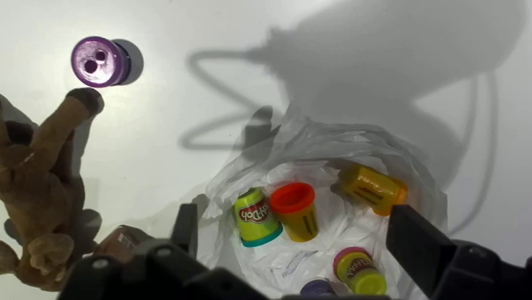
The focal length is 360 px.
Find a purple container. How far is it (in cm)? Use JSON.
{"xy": [100, 59], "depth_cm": 32.0}
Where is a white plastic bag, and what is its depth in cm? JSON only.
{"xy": [310, 146], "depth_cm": 34.1}
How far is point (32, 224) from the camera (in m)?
0.35
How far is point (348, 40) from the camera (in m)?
0.39
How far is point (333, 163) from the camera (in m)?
0.42
